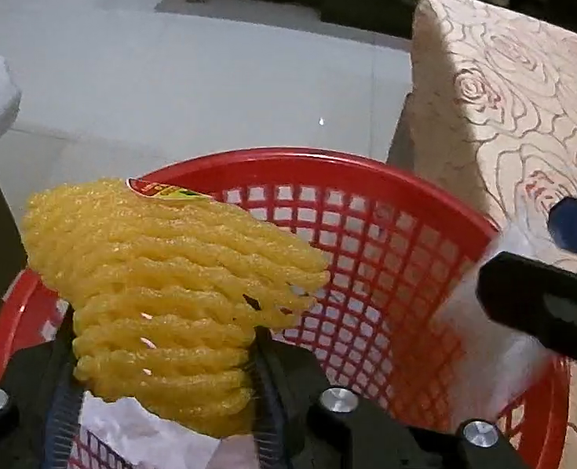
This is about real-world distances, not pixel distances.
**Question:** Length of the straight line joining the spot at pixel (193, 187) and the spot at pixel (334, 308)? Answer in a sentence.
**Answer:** distance from the spot at pixel (193, 187) to the spot at pixel (334, 308) is roughly 10.3 cm

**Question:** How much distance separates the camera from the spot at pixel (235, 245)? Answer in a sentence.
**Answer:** The z-distance from the camera to the spot at pixel (235, 245) is 9.8 cm.

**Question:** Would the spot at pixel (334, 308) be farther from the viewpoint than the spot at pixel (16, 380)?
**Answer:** Yes.

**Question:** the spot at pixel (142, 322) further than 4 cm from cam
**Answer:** Yes.

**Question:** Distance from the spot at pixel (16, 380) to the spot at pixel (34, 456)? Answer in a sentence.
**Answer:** As the crow flies, the spot at pixel (34, 456) to the spot at pixel (16, 380) is 2.0 cm.

